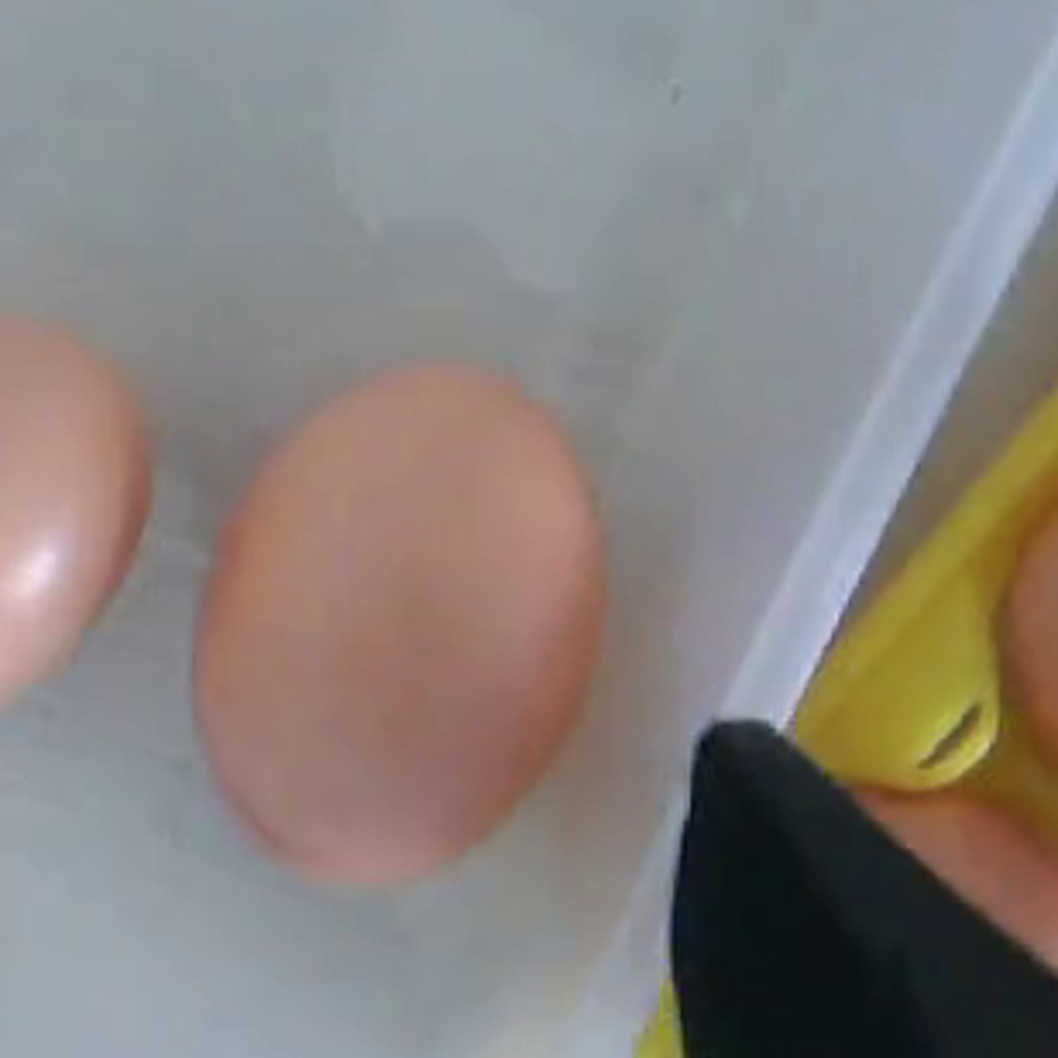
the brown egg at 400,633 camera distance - 0.163 m
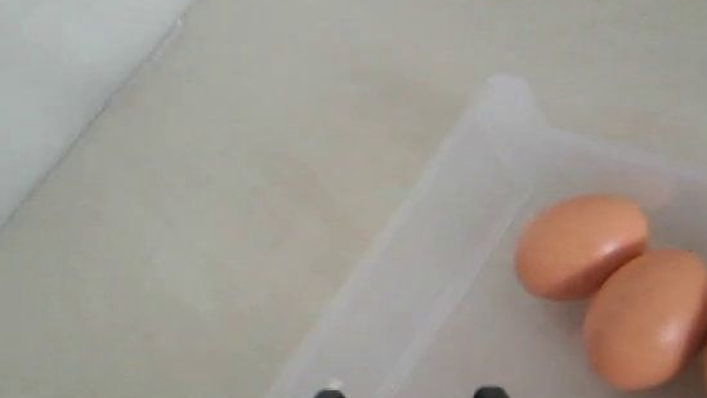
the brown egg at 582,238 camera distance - 0.261 m
